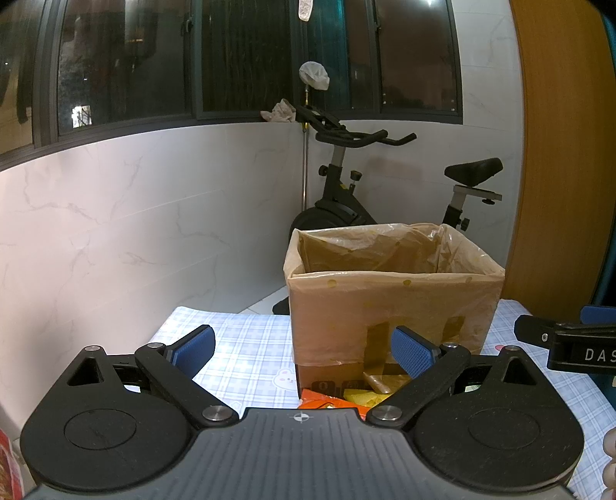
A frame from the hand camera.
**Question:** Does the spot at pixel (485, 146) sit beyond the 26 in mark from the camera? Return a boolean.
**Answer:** true

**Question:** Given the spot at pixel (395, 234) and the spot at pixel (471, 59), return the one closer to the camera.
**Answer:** spot at pixel (395, 234)

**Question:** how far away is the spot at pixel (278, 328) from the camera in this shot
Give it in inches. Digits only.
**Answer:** 24.2

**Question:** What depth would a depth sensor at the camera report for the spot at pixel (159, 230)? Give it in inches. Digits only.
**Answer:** 42.2

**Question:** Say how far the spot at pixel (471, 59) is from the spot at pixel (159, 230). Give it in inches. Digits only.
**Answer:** 63.2

